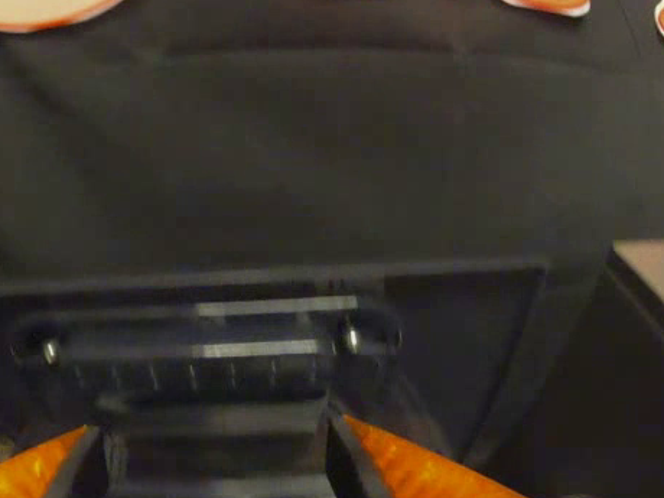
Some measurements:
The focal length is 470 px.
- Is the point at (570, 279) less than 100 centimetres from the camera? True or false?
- true
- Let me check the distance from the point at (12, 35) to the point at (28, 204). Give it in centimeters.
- 25.3 centimetres
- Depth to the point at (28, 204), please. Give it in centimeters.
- 50.0 centimetres
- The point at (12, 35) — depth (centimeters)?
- 38.0 centimetres
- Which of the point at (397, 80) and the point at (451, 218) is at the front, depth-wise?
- the point at (397, 80)
